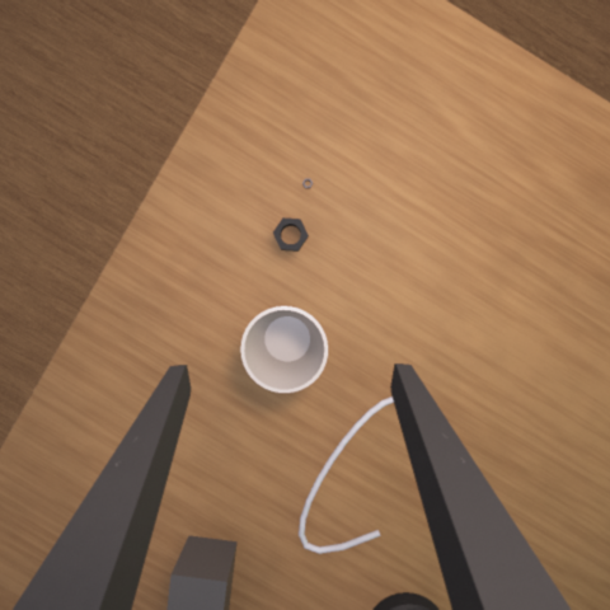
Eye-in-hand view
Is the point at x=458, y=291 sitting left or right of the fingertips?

right

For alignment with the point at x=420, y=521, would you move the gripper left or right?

right

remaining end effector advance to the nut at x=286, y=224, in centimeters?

30.3 cm

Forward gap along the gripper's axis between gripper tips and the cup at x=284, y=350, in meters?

0.251 m

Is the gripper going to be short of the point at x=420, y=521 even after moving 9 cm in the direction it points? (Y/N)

Y

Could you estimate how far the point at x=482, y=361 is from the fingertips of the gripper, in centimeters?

37.5 cm

